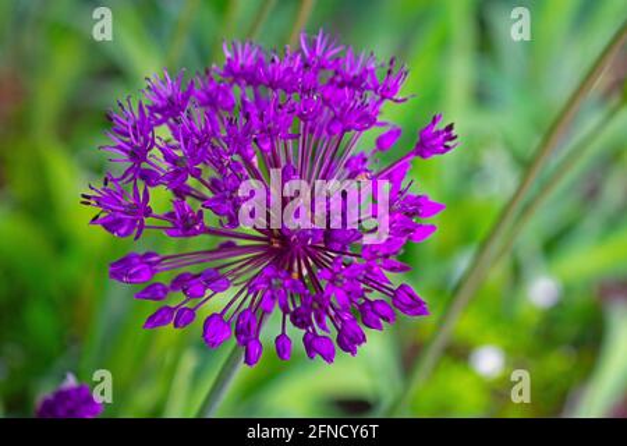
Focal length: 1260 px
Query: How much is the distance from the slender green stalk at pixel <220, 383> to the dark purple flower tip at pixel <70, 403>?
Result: 4.9 cm.
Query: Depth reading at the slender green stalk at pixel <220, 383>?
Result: 33.9 cm.
